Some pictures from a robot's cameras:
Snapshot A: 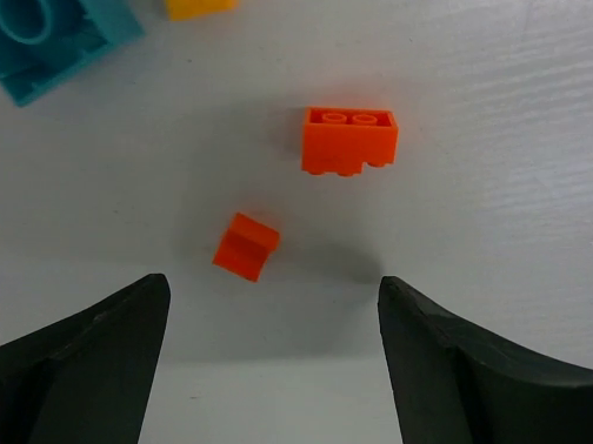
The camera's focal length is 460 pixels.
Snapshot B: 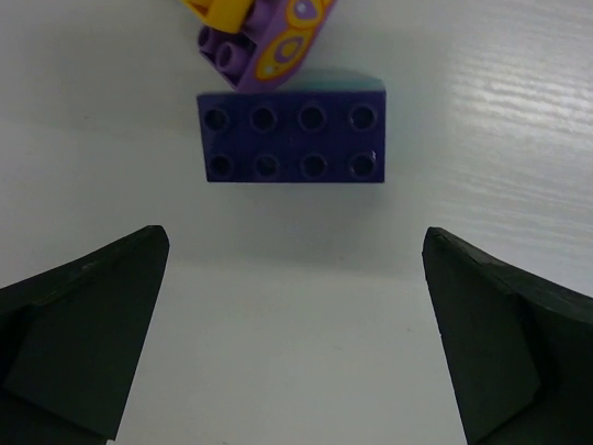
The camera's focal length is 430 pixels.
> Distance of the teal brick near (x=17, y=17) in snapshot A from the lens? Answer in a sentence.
The camera is separated from the teal brick near (x=17, y=17) in snapshot A by 108 millimetres.
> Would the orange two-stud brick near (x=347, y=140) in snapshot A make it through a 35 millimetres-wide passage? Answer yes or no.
yes
